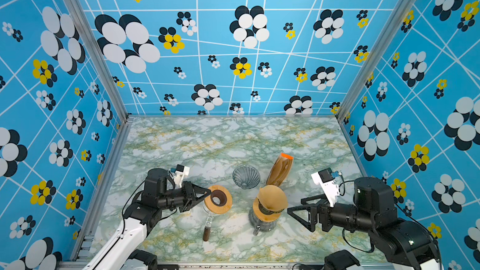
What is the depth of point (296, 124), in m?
1.20
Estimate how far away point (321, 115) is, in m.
1.24
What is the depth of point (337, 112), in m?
1.24
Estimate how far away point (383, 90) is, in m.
0.95
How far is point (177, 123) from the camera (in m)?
1.20
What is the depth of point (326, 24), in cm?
89.5
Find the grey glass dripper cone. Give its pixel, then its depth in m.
(245, 176), 0.952 m
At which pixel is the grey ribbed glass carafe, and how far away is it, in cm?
(259, 224), 79.2 cm
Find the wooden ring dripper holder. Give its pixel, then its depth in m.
(265, 216), 0.781 m
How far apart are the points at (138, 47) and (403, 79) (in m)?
1.06
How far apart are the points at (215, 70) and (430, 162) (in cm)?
87.4
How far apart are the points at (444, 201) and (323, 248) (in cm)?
39.6
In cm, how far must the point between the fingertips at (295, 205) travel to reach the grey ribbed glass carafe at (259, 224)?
20.2
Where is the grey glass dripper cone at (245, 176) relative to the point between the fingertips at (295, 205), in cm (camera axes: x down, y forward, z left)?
-2.6, 31.0, 10.4
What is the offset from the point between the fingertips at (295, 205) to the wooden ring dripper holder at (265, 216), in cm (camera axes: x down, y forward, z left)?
8.0, 13.8, 5.4
